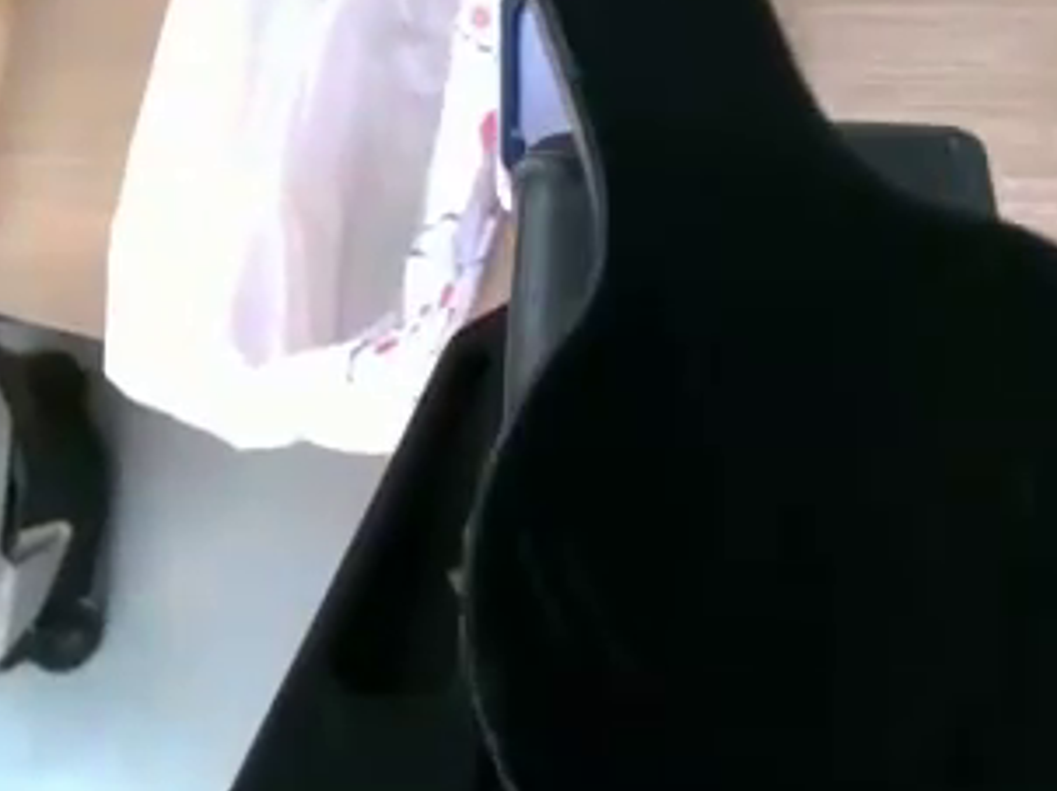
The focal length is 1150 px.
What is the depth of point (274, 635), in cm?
183.5
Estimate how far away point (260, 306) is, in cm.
66.9
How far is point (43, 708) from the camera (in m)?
2.24
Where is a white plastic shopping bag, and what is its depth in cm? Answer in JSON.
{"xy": [309, 197], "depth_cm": 67.7}
